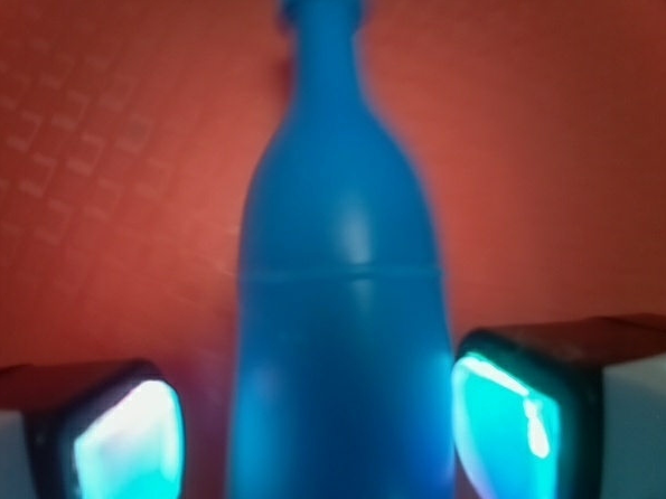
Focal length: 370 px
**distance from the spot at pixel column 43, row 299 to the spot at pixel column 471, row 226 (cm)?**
10.7 cm.

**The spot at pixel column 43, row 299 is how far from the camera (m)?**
0.081 m.

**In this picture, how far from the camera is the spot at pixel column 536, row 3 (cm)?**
10.6 cm.

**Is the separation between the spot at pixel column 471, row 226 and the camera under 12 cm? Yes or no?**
Yes.

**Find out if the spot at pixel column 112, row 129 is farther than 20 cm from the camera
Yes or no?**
No.

